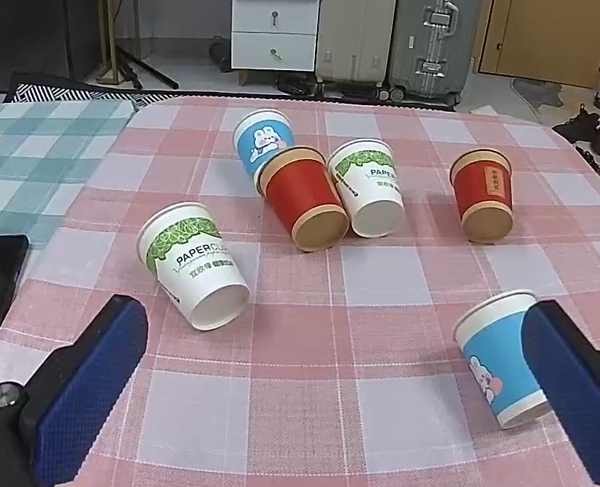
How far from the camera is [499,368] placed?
0.277 metres

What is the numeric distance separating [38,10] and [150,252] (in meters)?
1.816

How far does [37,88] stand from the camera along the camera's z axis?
1.690 meters

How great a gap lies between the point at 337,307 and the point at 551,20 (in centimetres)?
250.8

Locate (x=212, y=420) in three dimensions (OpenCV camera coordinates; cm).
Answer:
(-6.2, 12.5, 29.4)

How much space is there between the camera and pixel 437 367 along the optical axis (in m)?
0.333

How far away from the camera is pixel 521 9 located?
199.8 centimetres

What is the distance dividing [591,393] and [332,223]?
33.9cm

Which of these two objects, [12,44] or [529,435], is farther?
[12,44]

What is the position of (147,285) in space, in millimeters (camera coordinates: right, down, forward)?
(-135, 40, 384)

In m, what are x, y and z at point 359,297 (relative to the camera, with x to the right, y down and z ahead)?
(0.051, 0.048, 0.389)

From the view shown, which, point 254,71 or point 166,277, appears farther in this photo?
point 254,71

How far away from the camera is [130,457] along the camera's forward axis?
26.4 centimetres

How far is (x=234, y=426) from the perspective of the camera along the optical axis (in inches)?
11.49

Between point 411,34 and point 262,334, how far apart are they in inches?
64.58

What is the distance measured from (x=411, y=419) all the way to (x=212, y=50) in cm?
214.1

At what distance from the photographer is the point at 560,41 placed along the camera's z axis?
2.105 metres

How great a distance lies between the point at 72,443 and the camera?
7.8 centimetres

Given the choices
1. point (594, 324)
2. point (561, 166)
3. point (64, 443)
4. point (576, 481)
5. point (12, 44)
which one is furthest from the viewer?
point (12, 44)

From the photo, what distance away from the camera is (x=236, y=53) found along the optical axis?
172.7 cm

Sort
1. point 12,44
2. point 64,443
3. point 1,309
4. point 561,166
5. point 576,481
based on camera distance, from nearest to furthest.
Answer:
point 64,443, point 576,481, point 1,309, point 561,166, point 12,44

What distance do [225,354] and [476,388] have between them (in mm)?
194
